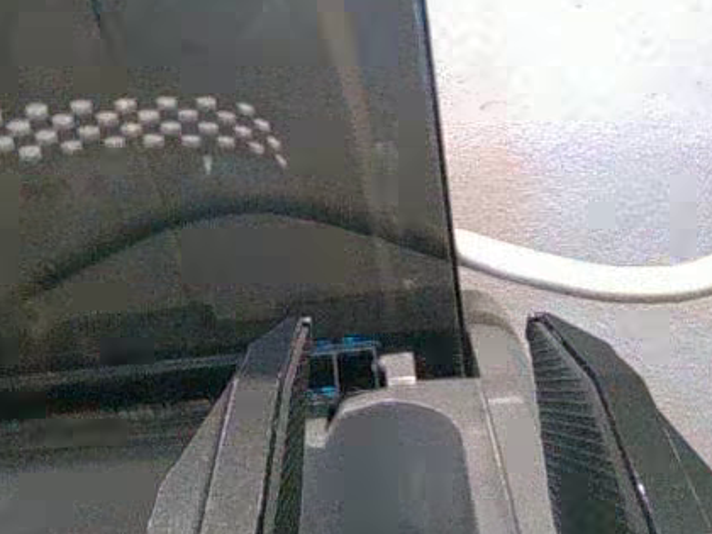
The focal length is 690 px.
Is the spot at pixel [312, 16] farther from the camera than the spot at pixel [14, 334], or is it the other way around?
The spot at pixel [14, 334] is further.

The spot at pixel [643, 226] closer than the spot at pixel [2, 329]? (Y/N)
N

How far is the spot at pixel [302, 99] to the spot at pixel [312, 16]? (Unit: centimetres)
approx 4 cm

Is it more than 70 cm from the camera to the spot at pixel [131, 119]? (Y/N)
N

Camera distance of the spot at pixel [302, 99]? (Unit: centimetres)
Around 32 cm.

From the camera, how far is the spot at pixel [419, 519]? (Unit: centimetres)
It's roughly 32 cm from the lens.

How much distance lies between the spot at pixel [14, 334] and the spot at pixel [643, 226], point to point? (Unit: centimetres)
The distance is about 42 cm.

